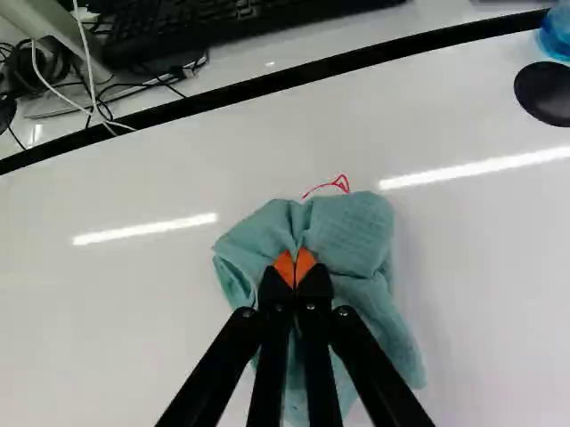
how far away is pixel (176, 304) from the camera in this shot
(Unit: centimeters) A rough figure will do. I'd estimate 24 cm.
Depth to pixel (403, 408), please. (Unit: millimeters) I'd say 79 mm.
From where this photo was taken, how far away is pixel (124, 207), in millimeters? Pixel (124, 207) sits about 278 mm away.
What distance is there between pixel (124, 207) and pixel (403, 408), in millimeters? 342 mm or so.
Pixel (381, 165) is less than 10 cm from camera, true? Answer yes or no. no
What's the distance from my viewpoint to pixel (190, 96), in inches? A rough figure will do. Approximately 12 in.
